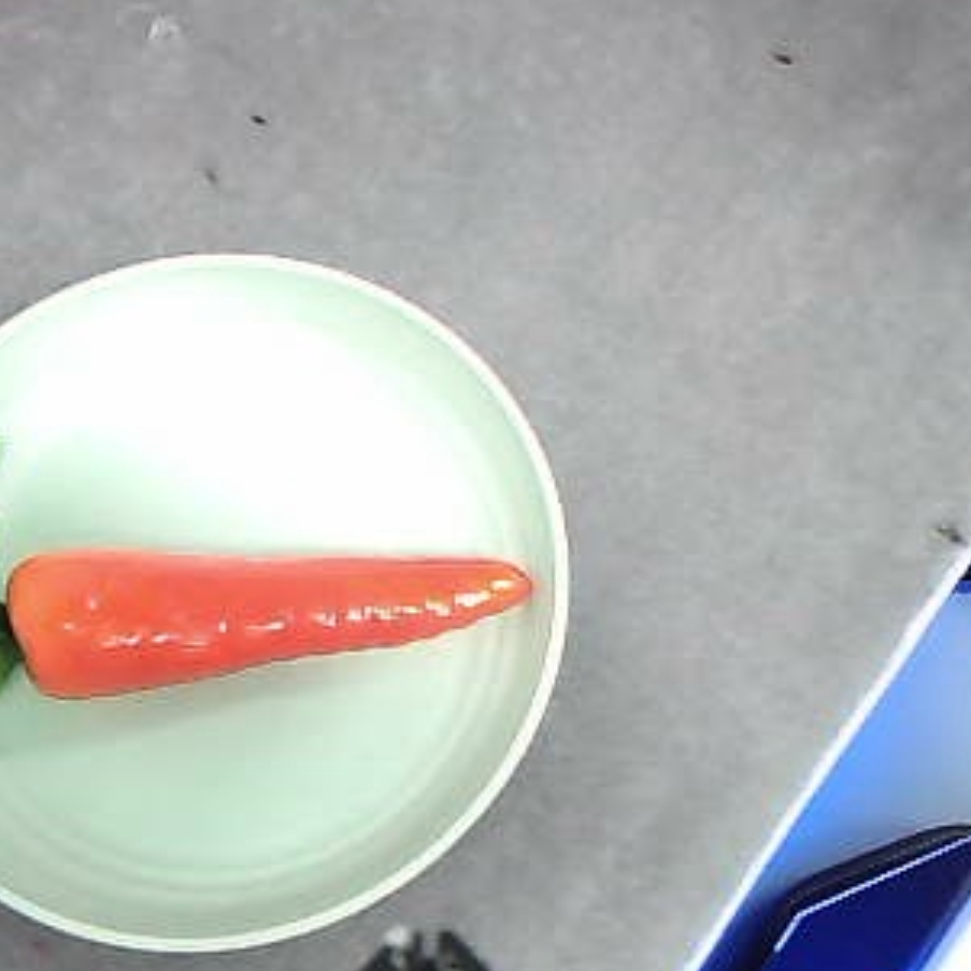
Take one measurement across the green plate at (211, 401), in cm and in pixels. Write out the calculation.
Real span ≈ 19.9 cm
Edges: (204, 256), (204, 950)
Span in pixels = 950 - 256 = 694 px
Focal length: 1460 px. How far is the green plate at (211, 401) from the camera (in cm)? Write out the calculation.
Depth = focal length * real span / span in pixels = 1460 * 19.9 / 694 = 41.9 cm
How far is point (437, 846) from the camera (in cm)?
38.4
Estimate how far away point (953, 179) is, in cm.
44.5
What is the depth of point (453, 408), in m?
0.426
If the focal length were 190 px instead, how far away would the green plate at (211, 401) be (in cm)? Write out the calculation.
Depth = focal length * real span / span in pixels = 190 * 19.9 / 694 = 5.4 cm
